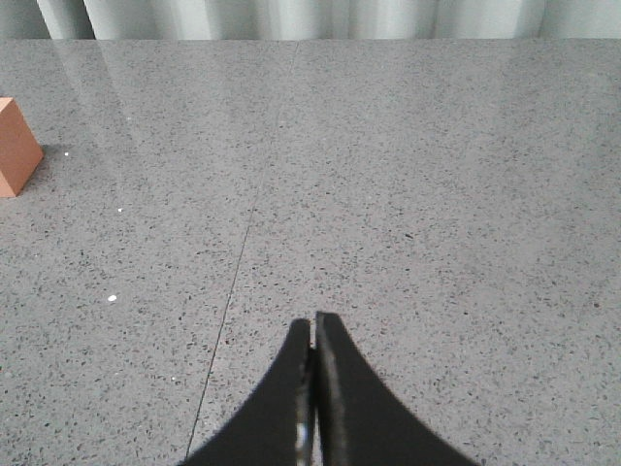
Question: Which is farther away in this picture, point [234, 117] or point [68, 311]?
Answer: point [234, 117]

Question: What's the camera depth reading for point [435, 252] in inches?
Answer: 13.5 in

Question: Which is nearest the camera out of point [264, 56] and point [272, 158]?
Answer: point [272, 158]

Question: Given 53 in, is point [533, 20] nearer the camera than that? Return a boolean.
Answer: true

